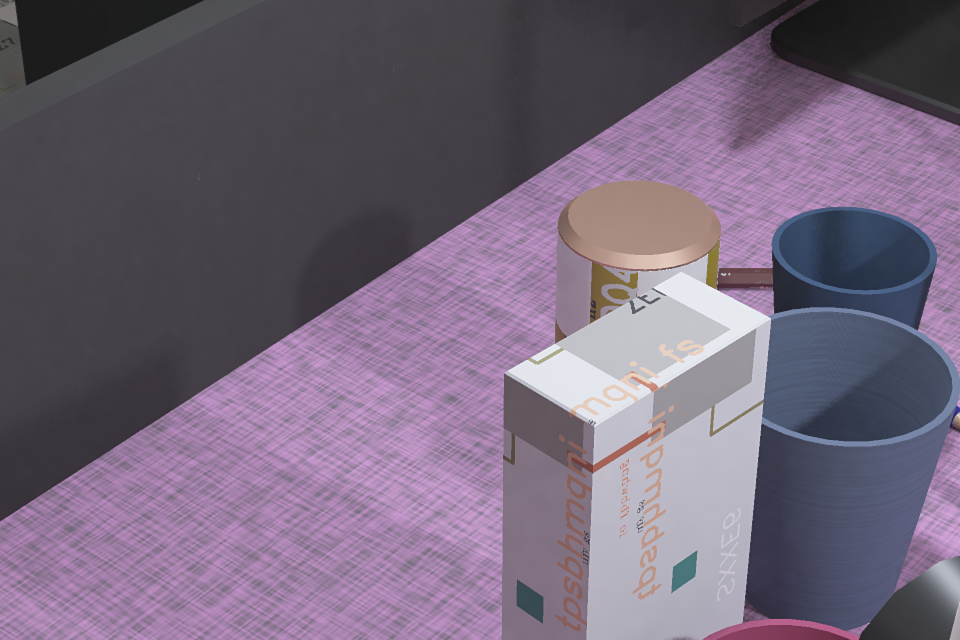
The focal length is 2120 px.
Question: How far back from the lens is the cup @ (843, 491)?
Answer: The estimated depth of the cup @ (843, 491) from the camera is 77.7 centimeters.

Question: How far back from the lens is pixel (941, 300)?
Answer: The estimated depth of pixel (941, 300) from the camera is 102.4 centimeters.

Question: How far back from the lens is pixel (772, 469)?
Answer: The estimated depth of pixel (772, 469) from the camera is 78.3 centimeters.

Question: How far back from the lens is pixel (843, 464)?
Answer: The estimated depth of pixel (843, 464) from the camera is 76.8 centimeters.

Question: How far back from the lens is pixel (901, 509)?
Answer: The estimated depth of pixel (901, 509) from the camera is 79.3 centimeters.

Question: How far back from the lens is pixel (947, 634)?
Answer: The estimated depth of pixel (947, 634) from the camera is 55.6 centimeters.

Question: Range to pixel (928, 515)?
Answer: The camera is separated from pixel (928, 515) by 89.0 centimeters.

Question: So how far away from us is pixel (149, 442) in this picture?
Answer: Seen from the camera, pixel (149, 442) lies at a depth of 93.1 centimeters.

